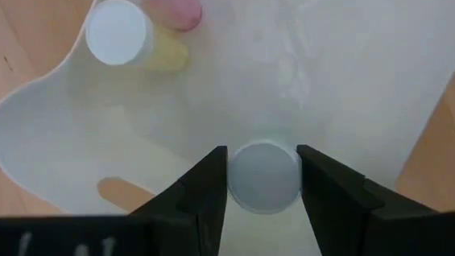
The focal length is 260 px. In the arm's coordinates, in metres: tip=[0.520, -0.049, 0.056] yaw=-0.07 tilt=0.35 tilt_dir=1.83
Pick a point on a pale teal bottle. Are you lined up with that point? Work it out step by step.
Pale teal bottle: pixel (262, 177)
Going straight down, the gripper lands at: (265, 158)
Offset right in the image ≈ -0.001 m
Offset up in the image ≈ -0.004 m
Image right, in the arm's axes = (cos(yaw), sin(yaw)) = (cos(-0.07), sin(-0.07)) = (0.998, -0.070)
Image up, in the arm's axes = (-sin(yaw), cos(yaw)) = (0.070, 0.998)
Move = offset right × image right + offset up × image up = -0.001 × (0.998, -0.070) + (-0.004) × (0.070, 0.998) = (-0.001, -0.004) m
Goal = tip + move = (0.520, -0.049) + (-0.001, -0.004) = (0.519, -0.053) m
Length of the move = √((-0.001)² + (-0.004)²) = 0.004 m
Lined up (within 0.02 m)? 0.004 < 0.02, so yes
